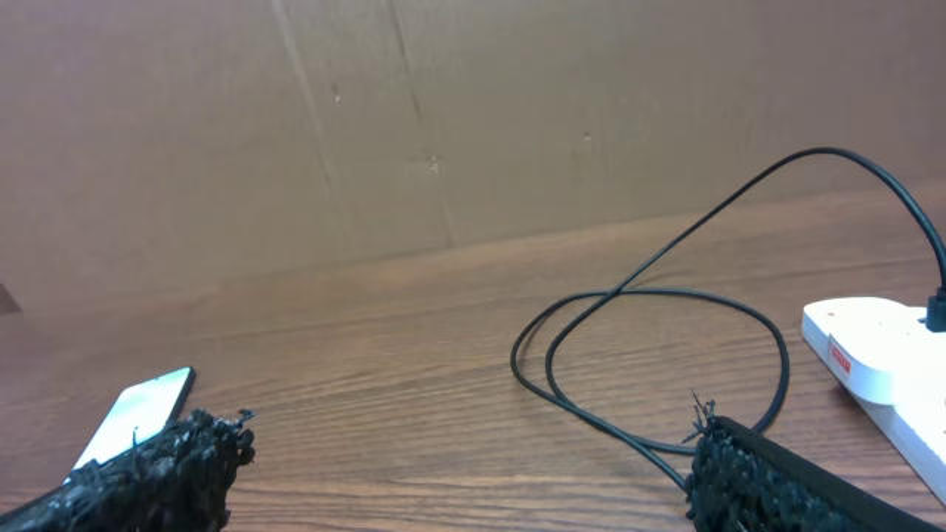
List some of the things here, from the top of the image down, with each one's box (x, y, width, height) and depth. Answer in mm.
white power strip: [803, 297, 143, 207], 260 mm
smartphone: [72, 366, 123, 104], 457 mm

